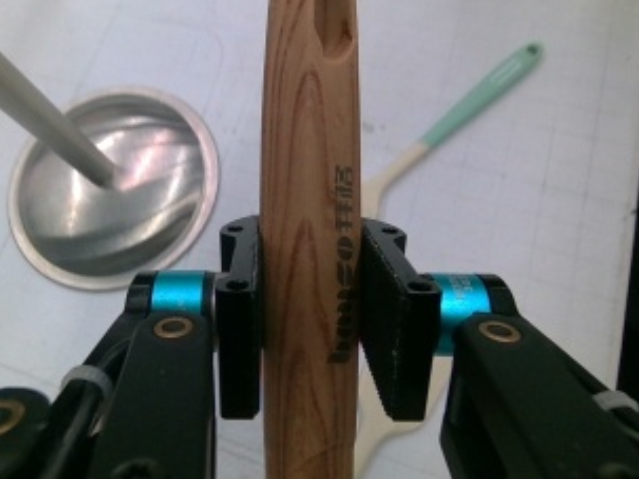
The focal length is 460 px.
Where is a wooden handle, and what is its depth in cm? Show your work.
Position in the image: (311, 91)
Endpoints: (262, 234), (359, 234)
Span in pixels = 359 - 262 = 97 px
True span ≈ 1.9 cm
Distance from the camera = focal length × true span / span in pixels = 460 × 1.9 / 97 = 9.0 cm
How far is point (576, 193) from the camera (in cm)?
27.3
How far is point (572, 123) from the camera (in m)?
0.28
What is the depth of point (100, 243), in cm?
29.3
